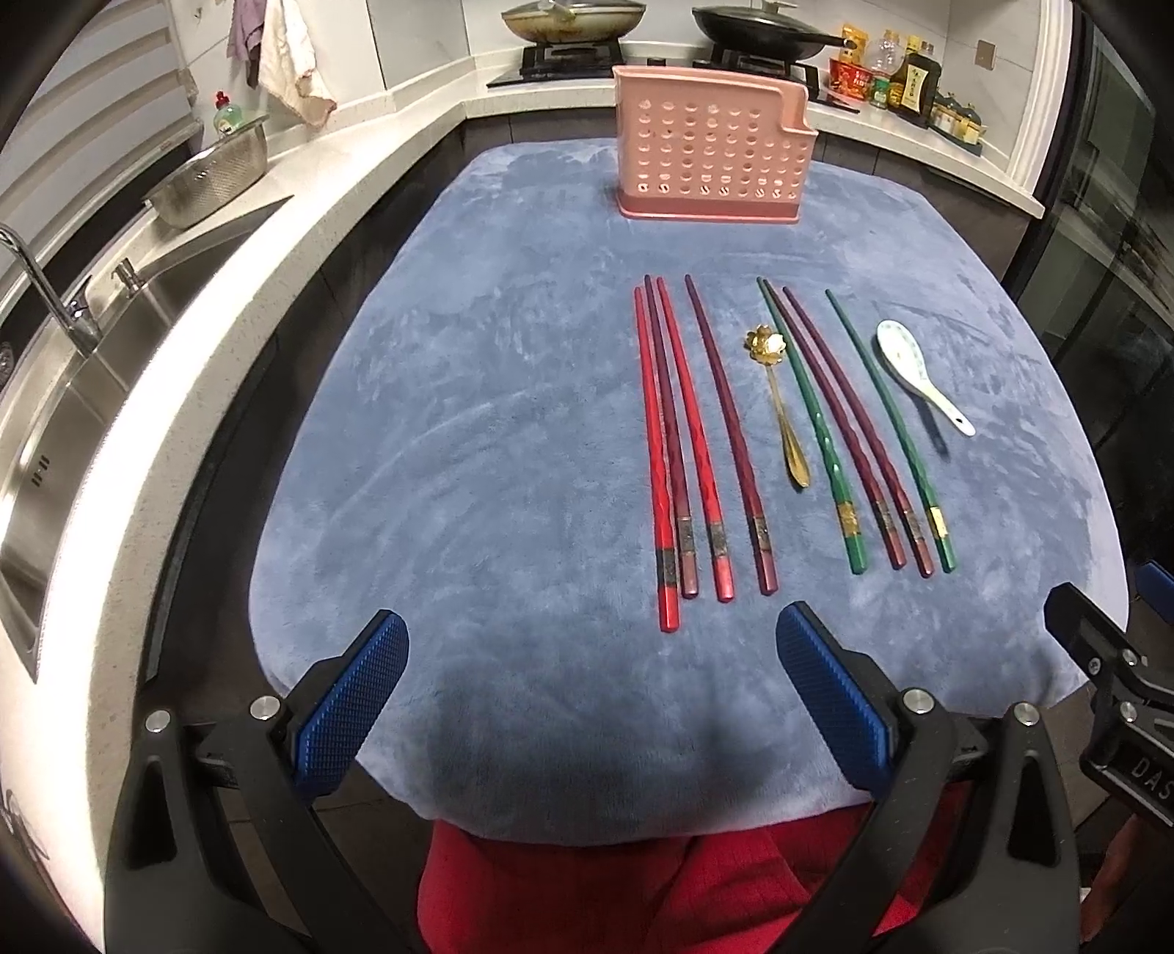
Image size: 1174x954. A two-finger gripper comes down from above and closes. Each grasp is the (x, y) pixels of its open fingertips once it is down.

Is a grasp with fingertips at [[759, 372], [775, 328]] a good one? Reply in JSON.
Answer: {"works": true}

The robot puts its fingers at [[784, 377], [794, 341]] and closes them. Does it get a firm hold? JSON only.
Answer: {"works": false, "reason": "slips"}

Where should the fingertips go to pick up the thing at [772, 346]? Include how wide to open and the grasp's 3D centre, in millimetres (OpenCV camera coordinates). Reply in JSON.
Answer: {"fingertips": [[745, 365], [784, 332]], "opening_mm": 51, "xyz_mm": [119, -87, 280]}

